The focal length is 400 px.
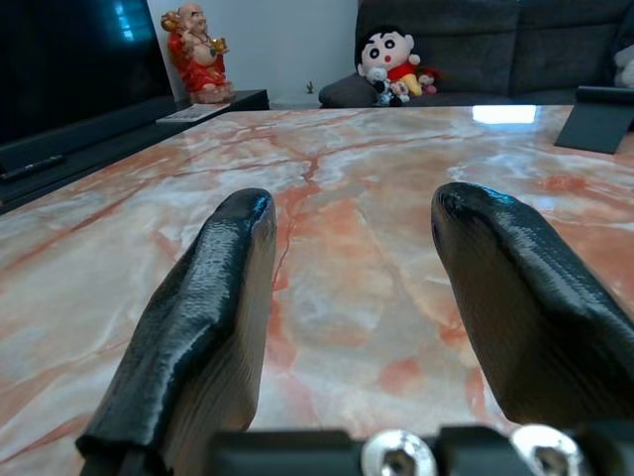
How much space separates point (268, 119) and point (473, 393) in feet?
2.241

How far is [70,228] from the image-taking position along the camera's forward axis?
44.3cm

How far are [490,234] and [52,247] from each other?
1.459 ft

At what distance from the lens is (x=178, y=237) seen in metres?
0.391

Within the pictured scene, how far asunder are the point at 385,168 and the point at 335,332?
0.287m

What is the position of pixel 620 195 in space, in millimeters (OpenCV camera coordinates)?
(285, -34, 368)

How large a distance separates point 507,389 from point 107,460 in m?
0.064

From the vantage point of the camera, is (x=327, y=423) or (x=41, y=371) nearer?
(x=327, y=423)

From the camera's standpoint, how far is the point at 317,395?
0.703 feet

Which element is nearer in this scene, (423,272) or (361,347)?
(361,347)

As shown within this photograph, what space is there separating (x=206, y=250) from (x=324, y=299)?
0.222m

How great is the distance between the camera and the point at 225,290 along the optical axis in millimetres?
60

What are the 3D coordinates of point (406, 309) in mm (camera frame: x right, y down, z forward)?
(62, 50, 264)

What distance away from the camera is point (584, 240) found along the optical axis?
0.311 metres

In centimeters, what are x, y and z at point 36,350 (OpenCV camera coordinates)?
(-18.5, 7.9, 27.2)

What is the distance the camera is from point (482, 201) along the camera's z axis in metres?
0.077

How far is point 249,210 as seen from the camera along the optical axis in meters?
0.079

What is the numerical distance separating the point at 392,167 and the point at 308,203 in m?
0.132

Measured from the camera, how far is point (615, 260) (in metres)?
0.286

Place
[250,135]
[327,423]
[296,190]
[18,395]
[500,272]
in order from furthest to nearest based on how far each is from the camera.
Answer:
1. [250,135]
2. [296,190]
3. [18,395]
4. [327,423]
5. [500,272]

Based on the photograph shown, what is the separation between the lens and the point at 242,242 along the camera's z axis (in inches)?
2.70

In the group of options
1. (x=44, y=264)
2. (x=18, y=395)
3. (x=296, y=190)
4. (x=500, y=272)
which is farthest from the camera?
(x=296, y=190)

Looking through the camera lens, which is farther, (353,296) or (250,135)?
(250,135)
